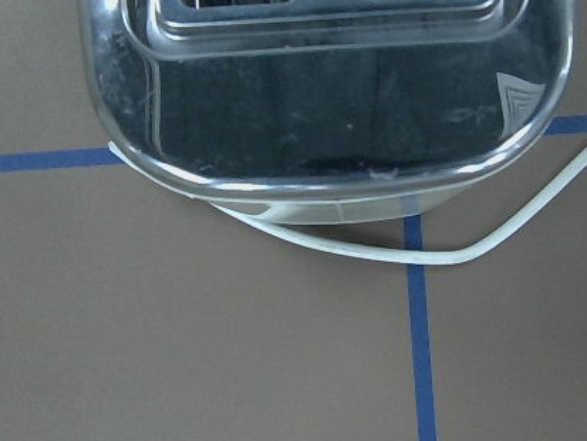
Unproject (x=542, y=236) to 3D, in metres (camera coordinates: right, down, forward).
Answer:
(0.142, 0.009, 0.367)

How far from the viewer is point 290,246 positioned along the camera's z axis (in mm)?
382

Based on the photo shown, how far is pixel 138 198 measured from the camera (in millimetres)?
393

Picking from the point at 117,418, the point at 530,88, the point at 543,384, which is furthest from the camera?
the point at 117,418

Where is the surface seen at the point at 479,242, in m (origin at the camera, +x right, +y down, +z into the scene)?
(0.106, 0.013, 0.368)

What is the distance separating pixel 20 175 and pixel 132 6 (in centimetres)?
22.8

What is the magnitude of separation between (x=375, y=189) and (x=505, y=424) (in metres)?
0.226

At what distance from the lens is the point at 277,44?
200 millimetres

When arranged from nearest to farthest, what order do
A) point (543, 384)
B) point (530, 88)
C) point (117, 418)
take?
point (530, 88) → point (543, 384) → point (117, 418)

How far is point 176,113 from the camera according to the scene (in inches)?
7.97

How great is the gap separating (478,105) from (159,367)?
10.27 inches

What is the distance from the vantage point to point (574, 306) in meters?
0.363

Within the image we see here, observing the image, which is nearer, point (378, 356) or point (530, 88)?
point (530, 88)

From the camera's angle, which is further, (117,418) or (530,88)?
(117,418)

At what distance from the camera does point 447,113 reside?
0.637ft

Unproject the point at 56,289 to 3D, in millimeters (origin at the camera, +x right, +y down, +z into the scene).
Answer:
(-137, 40, 394)

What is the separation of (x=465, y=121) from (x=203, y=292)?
9.00 inches

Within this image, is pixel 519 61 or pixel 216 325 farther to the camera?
pixel 216 325

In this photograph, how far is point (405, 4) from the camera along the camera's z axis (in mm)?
198

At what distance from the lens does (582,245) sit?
36.5 cm

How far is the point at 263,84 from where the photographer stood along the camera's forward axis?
7.85 inches

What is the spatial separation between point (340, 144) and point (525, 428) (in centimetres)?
24.5

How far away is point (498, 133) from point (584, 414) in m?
0.238
